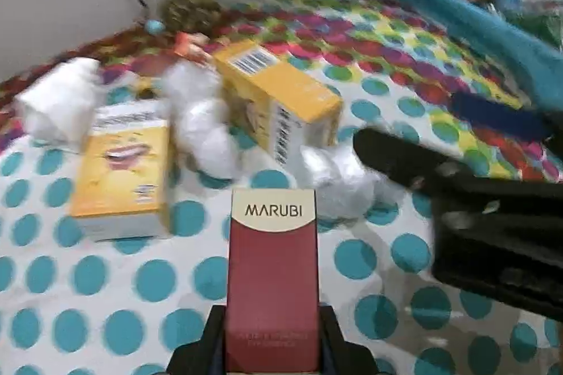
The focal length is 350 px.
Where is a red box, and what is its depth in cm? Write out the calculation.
Position in the image: (273, 277)
Endpoints: (227, 282), (318, 282)
Apparent span = 318 - 227 = 91 px
Real span ≈ 2.8 cm
Distance from the camera = focal length · real span / apparent span = 350 · 2.8 / 91 = 10.8 cm
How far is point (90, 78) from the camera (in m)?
0.208
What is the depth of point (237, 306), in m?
0.102
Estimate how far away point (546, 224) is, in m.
0.071
